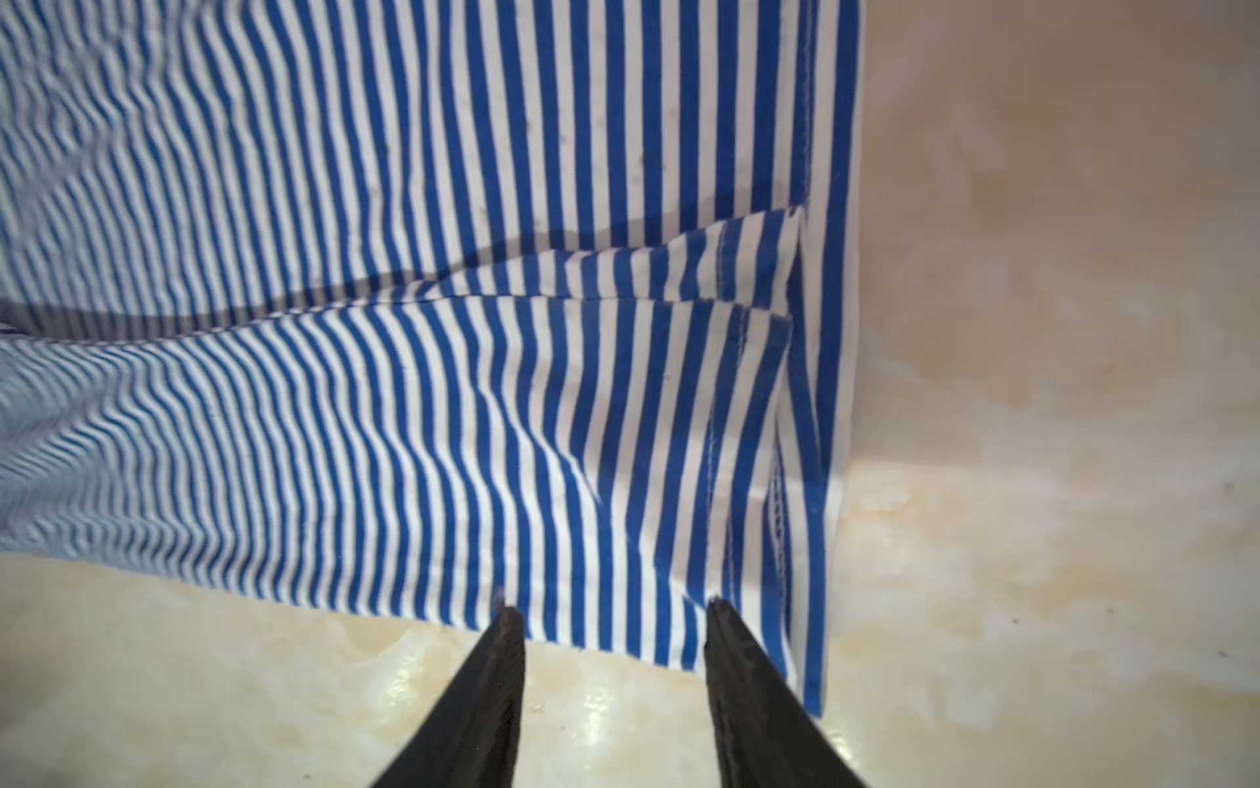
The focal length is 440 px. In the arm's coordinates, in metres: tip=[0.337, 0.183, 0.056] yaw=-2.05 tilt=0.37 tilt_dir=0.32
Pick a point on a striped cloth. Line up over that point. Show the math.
Striped cloth: at (426, 277)
Going straight down, the gripper lands at: (656, 532)
Error right in the picture: about -0.076 m
Error up in the picture: about 0.071 m
Picture right, in the arm's axes = (cos(yaw), sin(yaw)) = (cos(-2.05), sin(-2.05)) = (-0.461, -0.887)
Picture up, in the arm's axes = (-sin(yaw), cos(yaw)) = (0.887, -0.461)
Move = error right * picture right + error up * picture up = -0.076 * (-0.461, -0.887) + 0.071 * (0.887, -0.461) = (0.098, 0.035) m
Goal = tip + move = (0.337, 0.183) + (0.098, 0.035) = (0.435, 0.218) m
Distance to move = sqrt(0.098^2 + 0.035^2) = 0.104 m
Lined up before the move (within 0.02 m)? 0.104 >= 0.02, so no
